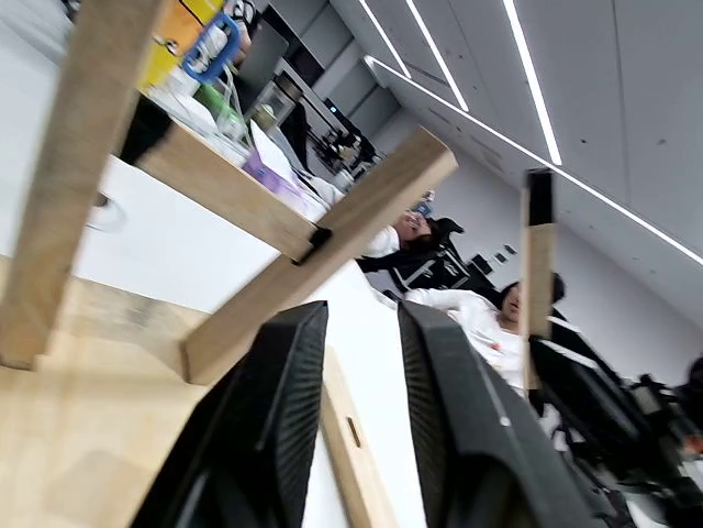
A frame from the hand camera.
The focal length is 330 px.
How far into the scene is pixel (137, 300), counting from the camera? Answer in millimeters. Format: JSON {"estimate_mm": 217}
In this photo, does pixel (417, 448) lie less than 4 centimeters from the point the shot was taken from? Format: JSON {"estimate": false}
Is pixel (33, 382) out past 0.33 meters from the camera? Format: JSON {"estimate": false}
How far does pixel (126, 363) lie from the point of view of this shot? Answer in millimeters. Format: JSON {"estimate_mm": 183}
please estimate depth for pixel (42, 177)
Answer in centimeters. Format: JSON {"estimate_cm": 11.0}
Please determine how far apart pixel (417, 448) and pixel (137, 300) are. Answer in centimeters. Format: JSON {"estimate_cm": 21.6}
